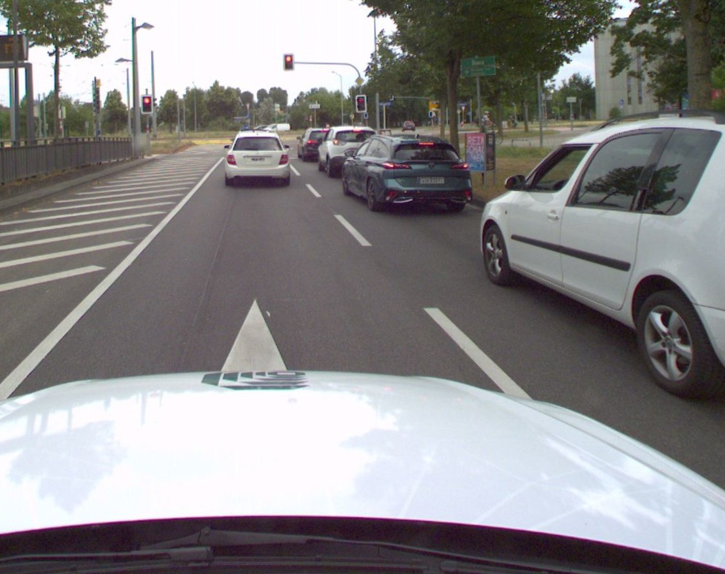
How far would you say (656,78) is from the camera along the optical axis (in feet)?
213

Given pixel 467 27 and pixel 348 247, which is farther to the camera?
pixel 467 27

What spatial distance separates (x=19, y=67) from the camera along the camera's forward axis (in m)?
13.1

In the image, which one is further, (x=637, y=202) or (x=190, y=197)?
(x=190, y=197)

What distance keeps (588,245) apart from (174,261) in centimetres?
443

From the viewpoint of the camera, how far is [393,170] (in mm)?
11435

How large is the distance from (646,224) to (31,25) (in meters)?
16.6

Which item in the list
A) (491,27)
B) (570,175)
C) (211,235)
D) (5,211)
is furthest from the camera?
(491,27)

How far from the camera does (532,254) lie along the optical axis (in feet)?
19.4

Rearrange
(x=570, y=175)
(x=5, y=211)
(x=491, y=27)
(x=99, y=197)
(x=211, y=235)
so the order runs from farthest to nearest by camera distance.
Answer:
(x=491, y=27) → (x=99, y=197) → (x=5, y=211) → (x=211, y=235) → (x=570, y=175)

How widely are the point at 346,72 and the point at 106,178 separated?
65.9 feet

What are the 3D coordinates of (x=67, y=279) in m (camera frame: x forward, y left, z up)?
(6.27, 3.05, 0.03)

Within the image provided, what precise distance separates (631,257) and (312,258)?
3.82 m

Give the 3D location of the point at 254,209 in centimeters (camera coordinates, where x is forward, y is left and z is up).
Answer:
(1205, 210, 143)

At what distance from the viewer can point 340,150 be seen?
63.1 feet

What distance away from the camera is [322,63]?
3455cm

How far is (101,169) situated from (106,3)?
5.63m

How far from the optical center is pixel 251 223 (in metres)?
10.2

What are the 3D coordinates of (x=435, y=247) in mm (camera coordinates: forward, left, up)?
(8645, -882, 527)

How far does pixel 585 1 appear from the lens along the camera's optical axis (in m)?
15.5

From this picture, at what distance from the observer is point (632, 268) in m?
4.48

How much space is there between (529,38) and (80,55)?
41.5ft

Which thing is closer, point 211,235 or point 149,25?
point 211,235
